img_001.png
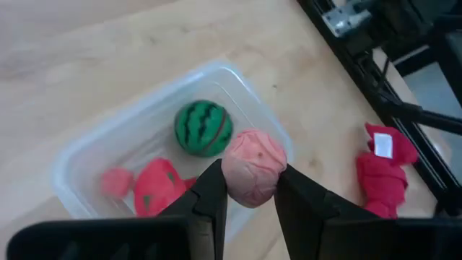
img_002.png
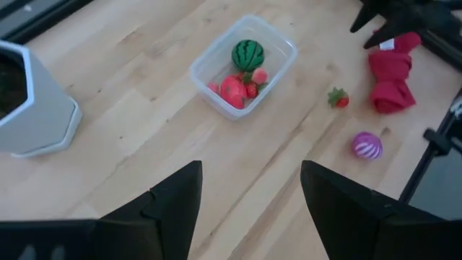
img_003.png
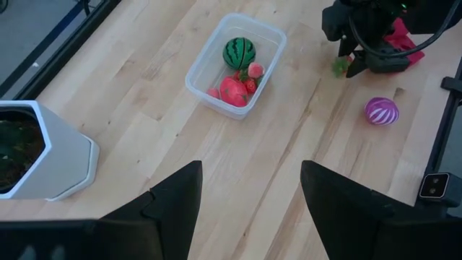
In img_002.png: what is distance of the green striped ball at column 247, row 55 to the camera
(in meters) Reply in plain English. That's 0.419 metres.
